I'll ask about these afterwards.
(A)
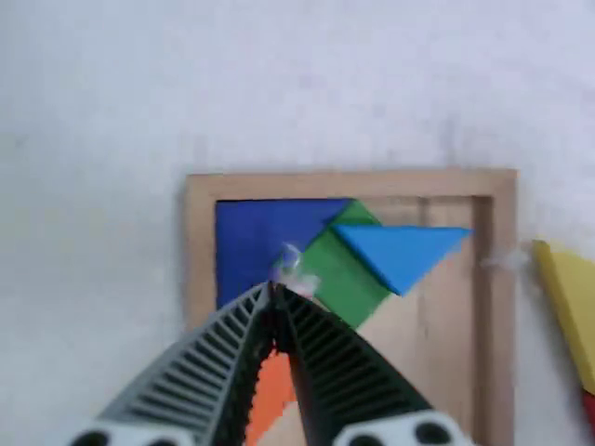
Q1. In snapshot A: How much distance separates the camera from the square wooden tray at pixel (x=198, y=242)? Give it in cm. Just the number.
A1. 14.8

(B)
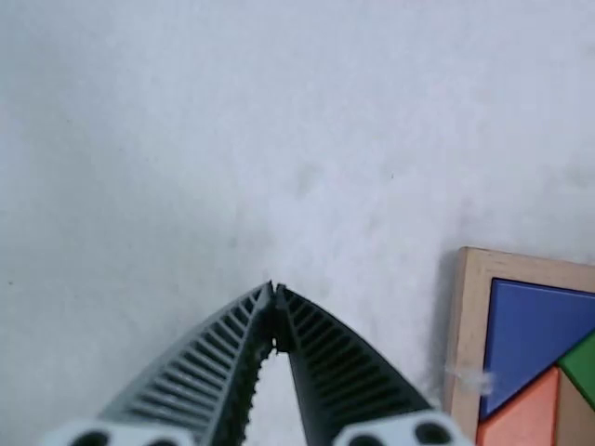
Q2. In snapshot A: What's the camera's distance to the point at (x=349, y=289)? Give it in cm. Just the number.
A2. 15.2

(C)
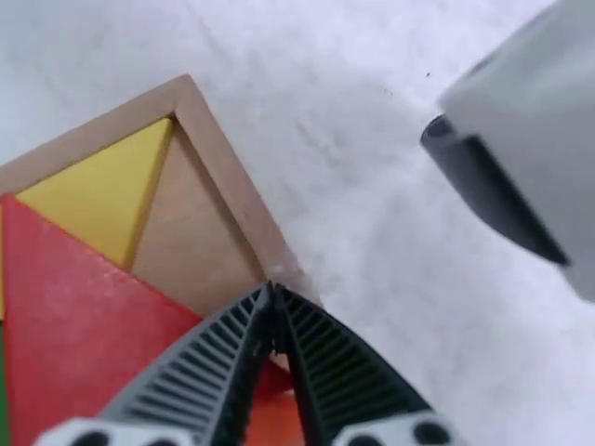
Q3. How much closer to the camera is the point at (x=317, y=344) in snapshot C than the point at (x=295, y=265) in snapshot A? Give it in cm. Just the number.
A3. 5.0

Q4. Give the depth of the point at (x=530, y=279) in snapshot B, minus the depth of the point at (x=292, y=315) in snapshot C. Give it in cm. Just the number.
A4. 3.5

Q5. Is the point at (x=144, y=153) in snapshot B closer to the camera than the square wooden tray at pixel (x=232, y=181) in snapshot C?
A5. No

